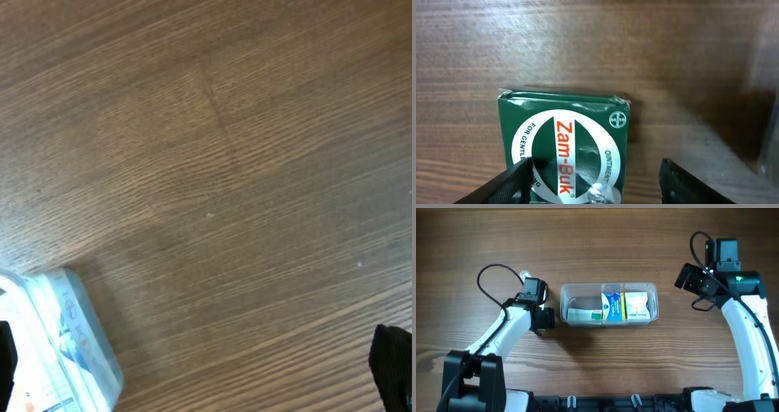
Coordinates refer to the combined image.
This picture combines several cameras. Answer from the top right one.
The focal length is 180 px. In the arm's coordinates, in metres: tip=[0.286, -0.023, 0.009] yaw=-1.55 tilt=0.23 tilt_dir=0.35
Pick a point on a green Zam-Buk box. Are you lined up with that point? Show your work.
Green Zam-Buk box: pixel (565, 141)
Spot straight below the gripper: (596, 167)
Offset right in the picture ≈ -0.016 m
Offset up in the picture ≈ 0.014 m
Picture right, in the arm's axes = (cos(yaw), sin(yaw)) = (cos(-1.55), sin(-1.55)) = (0.021, -1.000)
Picture up, in the arm's axes = (-sin(yaw), cos(yaw)) = (1.000, 0.021)
Move = offset right × picture right + offset up × picture up = -0.016 × (0.021, -1.000) + 0.014 × (1.000, 0.021) = (0.014, 0.016) m
Target = tip + move = (0.286, -0.023) + (0.014, 0.016) = (0.300, -0.007) m
Distance to move = √(0.014² + 0.016²) = 0.021 m
Lined up (within 0.02 m)? 0.021 ≥ 0.02, so no
